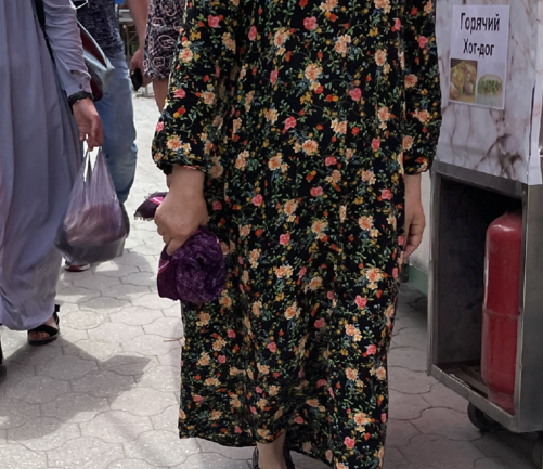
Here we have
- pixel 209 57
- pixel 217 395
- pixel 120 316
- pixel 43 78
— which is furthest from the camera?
pixel 120 316

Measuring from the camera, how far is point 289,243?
215 cm

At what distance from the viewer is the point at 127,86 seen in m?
4.55

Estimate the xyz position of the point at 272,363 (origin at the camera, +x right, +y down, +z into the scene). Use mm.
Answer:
(1, 295, 2225)

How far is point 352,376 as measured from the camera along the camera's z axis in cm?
218

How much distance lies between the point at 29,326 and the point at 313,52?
197 cm

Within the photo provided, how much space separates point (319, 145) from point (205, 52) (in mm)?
321

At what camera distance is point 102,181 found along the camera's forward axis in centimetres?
361

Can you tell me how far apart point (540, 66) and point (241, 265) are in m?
0.93

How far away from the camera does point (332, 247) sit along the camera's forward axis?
2165 mm

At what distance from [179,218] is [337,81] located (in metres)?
0.46

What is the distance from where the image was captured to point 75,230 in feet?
11.7

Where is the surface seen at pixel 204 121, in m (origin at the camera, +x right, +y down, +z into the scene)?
(-0.15, -0.25, 2.06)

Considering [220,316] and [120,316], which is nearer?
[220,316]

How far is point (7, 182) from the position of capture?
11.2 ft

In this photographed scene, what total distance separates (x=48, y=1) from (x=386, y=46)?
1686 millimetres

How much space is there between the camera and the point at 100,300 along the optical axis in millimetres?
4448

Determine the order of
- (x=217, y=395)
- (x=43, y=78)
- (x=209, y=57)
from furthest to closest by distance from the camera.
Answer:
(x=43, y=78), (x=217, y=395), (x=209, y=57)

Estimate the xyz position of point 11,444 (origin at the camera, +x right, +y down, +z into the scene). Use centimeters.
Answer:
(-81, 65, 297)

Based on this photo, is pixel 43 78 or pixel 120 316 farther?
pixel 120 316

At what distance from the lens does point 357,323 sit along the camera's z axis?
2.17m

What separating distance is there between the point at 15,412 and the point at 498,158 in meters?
1.78

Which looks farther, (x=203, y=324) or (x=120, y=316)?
(x=120, y=316)
